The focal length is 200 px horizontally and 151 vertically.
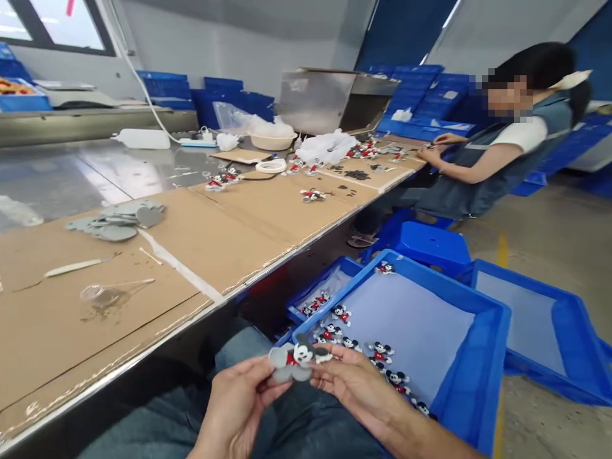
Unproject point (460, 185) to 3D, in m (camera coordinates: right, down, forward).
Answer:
(0.711, -0.278, 1.082)

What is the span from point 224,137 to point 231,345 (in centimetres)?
99.2

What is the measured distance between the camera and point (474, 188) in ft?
3.430

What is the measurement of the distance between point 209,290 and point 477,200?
49.38 inches

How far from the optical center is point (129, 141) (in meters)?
0.705

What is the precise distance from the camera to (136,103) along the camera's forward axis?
0.943 meters

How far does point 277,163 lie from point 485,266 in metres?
1.328

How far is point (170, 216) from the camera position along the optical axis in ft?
1.381

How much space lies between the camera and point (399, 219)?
1291 mm

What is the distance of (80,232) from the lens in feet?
1.108

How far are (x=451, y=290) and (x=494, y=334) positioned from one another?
18.6cm

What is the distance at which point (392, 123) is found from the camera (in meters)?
1.602

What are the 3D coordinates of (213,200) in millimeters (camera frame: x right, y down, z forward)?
(-258, -106, 514)

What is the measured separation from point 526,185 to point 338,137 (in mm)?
1496

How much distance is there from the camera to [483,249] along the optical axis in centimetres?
189.9

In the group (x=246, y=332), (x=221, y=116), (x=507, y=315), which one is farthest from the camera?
(x=221, y=116)

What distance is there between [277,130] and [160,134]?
50.7cm

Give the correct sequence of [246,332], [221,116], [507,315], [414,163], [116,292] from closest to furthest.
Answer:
[116,292] → [246,332] → [507,315] → [221,116] → [414,163]

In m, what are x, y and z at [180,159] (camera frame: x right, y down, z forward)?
(-0.618, -0.455, 0.883)

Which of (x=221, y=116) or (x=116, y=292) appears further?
(x=221, y=116)

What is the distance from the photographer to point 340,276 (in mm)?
945

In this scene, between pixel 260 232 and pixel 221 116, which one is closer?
pixel 260 232
